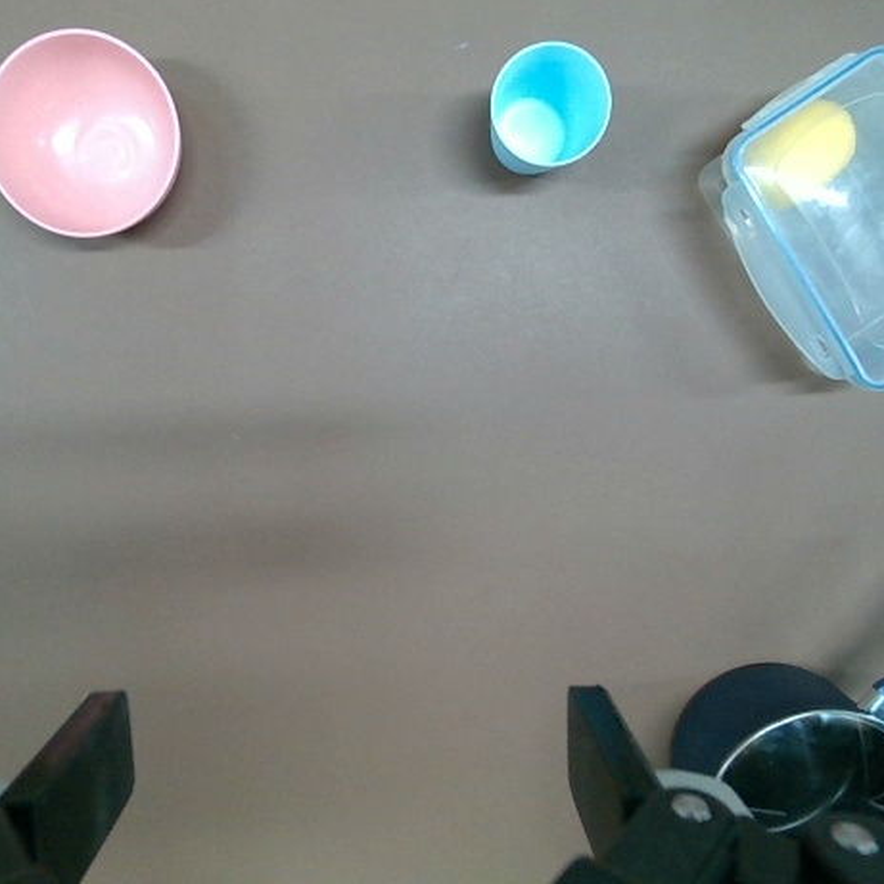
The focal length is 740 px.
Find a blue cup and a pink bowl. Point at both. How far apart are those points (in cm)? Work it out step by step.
Blue cup: at (553, 89), depth ≈ 51.4 cm
Pink bowl: at (79, 125), depth ≈ 52.9 cm
Difference across the image ≈ 33.7 cm
Depth difference = 52.9 − 51.4 = 1.5 cm
Distance = √(difference across the image² + depth difference²) = √(33.7² + 1.5²) = 33.7 cm
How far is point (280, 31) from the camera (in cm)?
53.4
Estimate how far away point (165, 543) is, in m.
0.59
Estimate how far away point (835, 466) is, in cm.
57.8
